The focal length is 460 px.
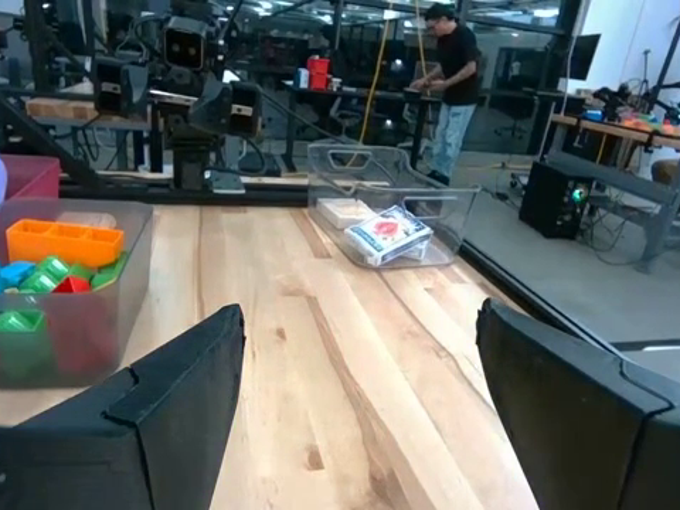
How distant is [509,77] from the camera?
4.857 m

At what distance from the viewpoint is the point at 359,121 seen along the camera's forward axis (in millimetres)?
4358

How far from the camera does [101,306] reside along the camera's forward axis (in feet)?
1.025

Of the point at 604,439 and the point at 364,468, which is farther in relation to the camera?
the point at 364,468

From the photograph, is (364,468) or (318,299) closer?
(364,468)

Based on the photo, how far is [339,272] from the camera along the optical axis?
56.0 centimetres

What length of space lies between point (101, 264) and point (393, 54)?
4.299 metres

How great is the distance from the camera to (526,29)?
4693 mm

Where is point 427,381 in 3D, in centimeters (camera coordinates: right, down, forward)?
(7.2, 10.6, 39.1)

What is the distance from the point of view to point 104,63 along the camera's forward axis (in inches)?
19.62

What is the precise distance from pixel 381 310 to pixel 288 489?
23.6 cm

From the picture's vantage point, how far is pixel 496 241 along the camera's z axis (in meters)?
3.279

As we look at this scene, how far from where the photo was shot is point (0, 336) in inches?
11.68

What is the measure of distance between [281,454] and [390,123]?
4471 mm

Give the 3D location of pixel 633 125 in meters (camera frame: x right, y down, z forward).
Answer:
(1.899, -0.839, 3.026)

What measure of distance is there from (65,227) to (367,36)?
13.938 feet

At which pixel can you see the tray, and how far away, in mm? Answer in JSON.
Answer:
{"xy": [19, 306], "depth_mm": 293}

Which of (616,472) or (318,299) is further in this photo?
(318,299)
